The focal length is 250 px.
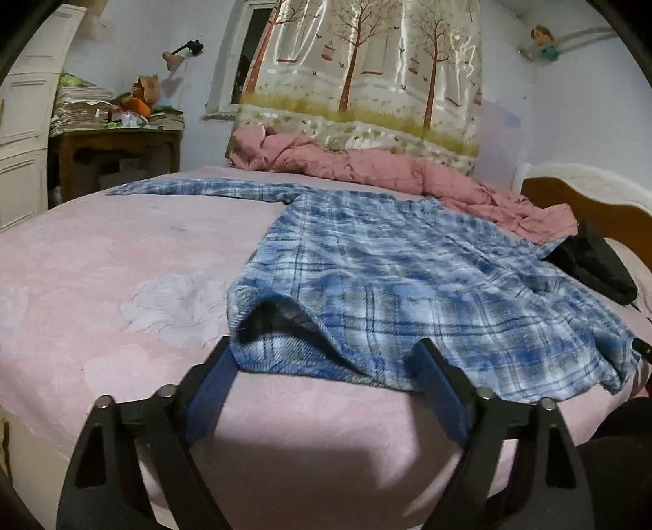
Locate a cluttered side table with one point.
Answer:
(114, 134)

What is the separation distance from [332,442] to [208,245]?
188 mm

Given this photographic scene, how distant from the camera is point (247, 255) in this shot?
200mm

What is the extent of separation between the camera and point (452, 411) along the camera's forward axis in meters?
0.06

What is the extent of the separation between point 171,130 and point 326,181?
3.435 ft

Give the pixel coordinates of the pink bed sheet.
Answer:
[102, 265]

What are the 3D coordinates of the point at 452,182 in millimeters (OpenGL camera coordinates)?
(617, 427, -1021)

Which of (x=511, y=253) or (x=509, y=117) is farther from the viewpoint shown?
(x=509, y=117)

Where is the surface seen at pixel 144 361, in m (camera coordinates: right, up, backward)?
(-0.081, -0.040, -0.086)

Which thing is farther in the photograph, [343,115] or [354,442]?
[343,115]

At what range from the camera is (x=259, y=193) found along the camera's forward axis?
0.44m

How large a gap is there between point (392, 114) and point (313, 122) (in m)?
0.45

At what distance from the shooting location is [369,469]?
70 mm

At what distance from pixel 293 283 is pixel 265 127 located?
1.07 m

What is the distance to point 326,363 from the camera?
108 millimetres

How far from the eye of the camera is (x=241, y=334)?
10.8cm

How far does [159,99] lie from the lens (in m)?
1.07

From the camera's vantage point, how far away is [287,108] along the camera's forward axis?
116.2 centimetres

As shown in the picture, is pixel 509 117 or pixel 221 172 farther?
pixel 509 117

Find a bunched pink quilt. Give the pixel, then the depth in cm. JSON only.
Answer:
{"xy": [367, 167], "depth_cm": 107.0}
